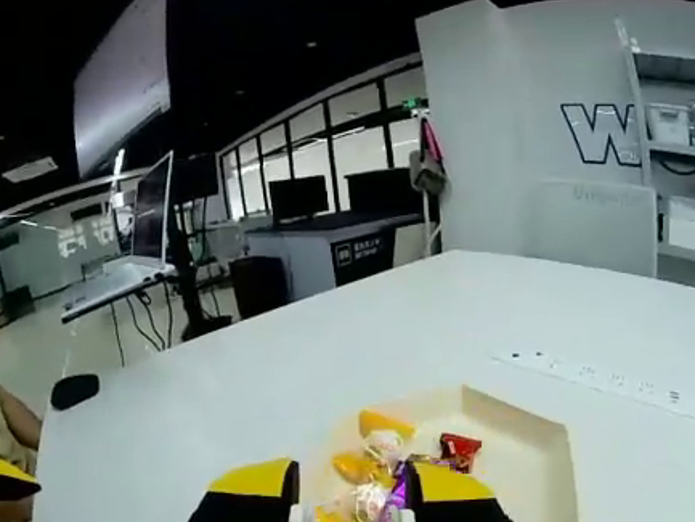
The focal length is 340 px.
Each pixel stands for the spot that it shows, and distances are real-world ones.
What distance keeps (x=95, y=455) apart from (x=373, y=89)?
416.8 cm

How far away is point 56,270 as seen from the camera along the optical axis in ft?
13.377

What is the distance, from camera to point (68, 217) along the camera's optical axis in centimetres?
423.6

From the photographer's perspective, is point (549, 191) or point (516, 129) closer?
point (549, 191)

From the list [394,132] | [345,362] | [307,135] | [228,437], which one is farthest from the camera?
[307,135]

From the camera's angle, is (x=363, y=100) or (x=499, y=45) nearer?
(x=499, y=45)

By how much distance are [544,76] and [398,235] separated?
176.6 centimetres

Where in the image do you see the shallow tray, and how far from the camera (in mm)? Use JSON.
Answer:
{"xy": [541, 450], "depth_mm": 217}

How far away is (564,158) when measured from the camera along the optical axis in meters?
2.049

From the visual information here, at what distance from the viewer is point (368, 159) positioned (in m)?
4.008

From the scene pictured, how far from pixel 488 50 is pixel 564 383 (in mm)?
2725

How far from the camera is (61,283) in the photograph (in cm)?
411.9

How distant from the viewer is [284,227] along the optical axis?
281.3cm

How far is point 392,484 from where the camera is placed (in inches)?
7.89

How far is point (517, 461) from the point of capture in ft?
0.720

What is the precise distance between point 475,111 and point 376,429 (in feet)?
8.722

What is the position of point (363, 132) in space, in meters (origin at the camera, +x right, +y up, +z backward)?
(0.194, 1.590, -3.966)

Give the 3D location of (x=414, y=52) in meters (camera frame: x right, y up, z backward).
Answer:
(0.702, 2.274, -3.098)
